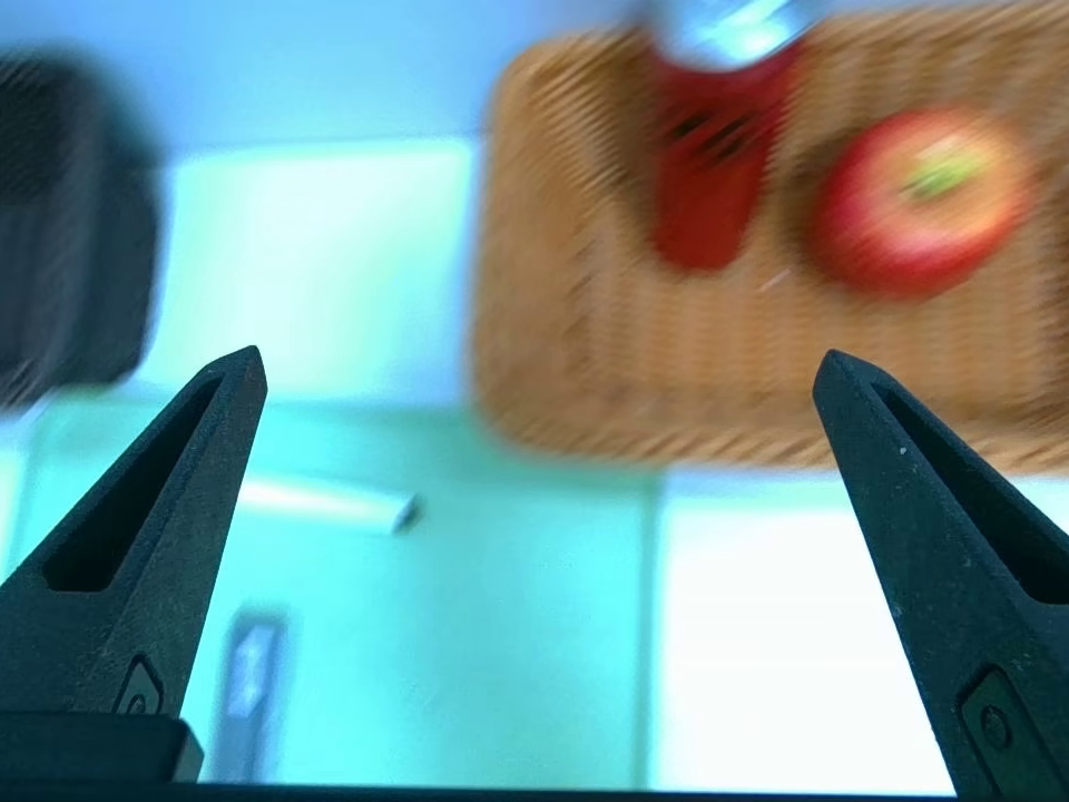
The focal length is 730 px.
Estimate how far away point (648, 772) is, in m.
0.337
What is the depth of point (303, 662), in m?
0.385
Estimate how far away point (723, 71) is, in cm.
24.3
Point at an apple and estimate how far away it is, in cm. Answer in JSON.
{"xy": [921, 209], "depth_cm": 28.8}
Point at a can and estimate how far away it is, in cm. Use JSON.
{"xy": [723, 40], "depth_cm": 23.8}
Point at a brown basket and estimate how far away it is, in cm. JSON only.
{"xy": [644, 363], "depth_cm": 37.6}
